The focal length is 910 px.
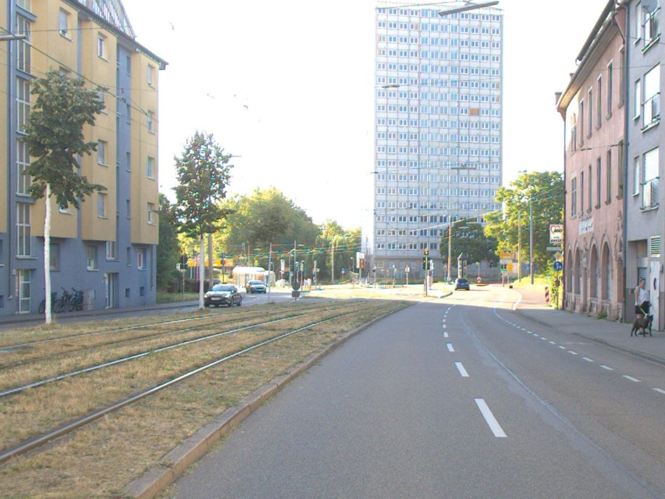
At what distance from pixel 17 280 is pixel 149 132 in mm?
18292

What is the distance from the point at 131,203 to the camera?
5686cm

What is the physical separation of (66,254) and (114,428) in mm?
41049

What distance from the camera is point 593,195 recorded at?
43.6 meters

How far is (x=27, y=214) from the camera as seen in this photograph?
44.1 m

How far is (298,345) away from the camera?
756 inches

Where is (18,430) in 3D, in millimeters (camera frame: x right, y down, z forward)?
(-2714, 1499, 7989)

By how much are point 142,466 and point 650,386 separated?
9500 mm

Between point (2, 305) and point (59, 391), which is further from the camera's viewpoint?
point (2, 305)

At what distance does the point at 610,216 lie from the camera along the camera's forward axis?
38628 millimetres

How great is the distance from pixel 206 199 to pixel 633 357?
25516 millimetres

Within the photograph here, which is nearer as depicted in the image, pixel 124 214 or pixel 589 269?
pixel 589 269

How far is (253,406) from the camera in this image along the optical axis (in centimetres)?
1057

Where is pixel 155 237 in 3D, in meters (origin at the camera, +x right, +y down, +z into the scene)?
(-11.42, -0.71, 59.29)

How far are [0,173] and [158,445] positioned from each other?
35060 mm

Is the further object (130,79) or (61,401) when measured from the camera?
(130,79)

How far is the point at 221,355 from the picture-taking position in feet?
53.0

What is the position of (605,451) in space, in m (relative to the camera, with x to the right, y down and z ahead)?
(2.51, 1.77, 8.20)

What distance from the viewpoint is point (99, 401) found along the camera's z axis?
1009 centimetres

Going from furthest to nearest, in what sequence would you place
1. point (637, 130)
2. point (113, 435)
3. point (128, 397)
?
1. point (637, 130)
2. point (128, 397)
3. point (113, 435)

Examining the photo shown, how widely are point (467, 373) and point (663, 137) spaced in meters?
17.6

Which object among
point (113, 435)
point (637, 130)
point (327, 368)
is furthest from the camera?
point (637, 130)

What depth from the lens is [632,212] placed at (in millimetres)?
33931
